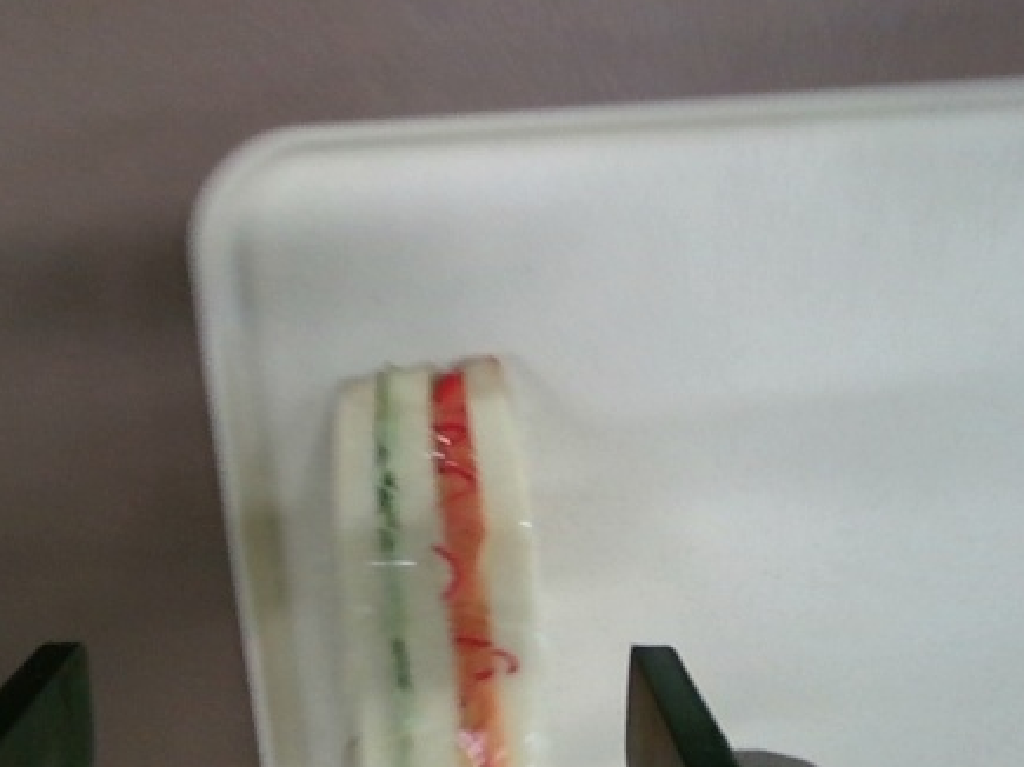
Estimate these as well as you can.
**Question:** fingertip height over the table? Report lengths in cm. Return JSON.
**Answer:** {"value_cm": 11.7}

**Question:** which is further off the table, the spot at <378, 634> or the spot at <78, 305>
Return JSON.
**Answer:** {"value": "spot at <378, 634>"}

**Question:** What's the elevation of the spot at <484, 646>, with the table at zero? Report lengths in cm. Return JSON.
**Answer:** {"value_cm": 6.9}

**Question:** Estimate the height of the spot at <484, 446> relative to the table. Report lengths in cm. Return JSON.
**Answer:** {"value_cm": 2.5}

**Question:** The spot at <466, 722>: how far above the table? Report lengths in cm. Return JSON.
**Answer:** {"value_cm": 7.9}

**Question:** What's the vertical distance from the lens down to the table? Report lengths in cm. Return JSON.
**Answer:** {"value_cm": 26.2}

